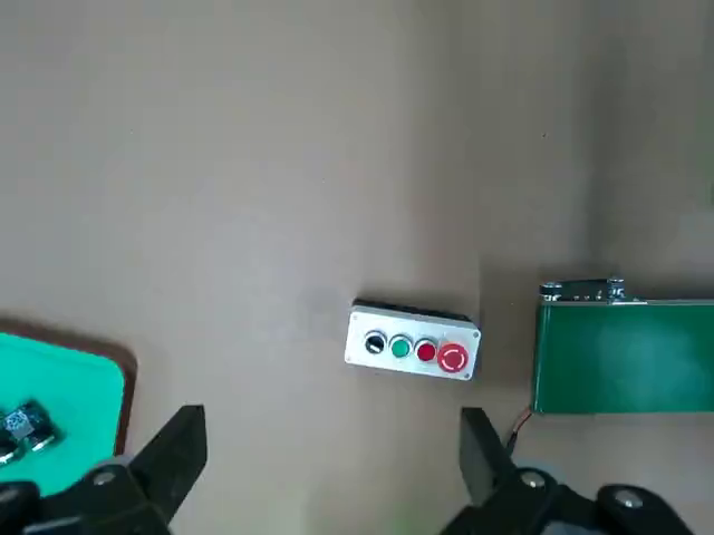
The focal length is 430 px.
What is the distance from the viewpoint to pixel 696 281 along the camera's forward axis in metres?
0.614

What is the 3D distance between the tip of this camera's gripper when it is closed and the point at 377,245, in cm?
46.0

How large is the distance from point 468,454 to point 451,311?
0.494 meters

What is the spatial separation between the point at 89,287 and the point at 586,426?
2.517ft

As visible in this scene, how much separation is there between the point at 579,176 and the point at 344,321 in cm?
38.2

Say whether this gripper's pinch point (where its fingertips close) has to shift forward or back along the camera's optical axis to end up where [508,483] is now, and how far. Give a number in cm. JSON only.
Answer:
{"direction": "back", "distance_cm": 5.9}

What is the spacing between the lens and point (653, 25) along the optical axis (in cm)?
55.0

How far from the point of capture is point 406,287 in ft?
2.025

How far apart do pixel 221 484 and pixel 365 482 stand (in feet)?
0.745

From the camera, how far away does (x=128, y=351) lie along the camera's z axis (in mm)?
637

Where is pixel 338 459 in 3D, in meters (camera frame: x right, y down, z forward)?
(-0.031, 0.289, 0.669)

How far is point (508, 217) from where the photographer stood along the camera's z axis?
0.598 metres

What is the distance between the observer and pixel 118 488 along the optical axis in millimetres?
93

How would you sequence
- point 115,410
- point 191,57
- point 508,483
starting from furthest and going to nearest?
point 115,410 > point 191,57 > point 508,483

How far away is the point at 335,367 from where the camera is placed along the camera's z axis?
2.101 ft

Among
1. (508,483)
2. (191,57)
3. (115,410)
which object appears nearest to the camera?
(508,483)

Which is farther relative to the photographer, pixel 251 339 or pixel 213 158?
pixel 251 339

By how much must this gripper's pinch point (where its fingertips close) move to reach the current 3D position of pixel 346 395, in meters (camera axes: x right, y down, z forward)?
(-0.010, 0.132, 0.493)

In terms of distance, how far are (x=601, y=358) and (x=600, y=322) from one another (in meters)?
0.049

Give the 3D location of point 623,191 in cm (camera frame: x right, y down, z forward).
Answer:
(36.3, -11.4, 59.0)

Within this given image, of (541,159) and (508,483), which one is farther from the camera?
(541,159)

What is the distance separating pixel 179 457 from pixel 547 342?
535mm

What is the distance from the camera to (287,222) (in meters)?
0.600

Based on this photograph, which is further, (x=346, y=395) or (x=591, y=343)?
(x=346, y=395)

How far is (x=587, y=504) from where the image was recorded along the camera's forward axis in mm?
96

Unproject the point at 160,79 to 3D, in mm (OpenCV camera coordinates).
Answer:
(-261, -255, 565)

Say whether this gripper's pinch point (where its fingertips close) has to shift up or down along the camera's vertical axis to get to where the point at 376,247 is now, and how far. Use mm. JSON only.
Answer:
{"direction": "up", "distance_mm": 87}
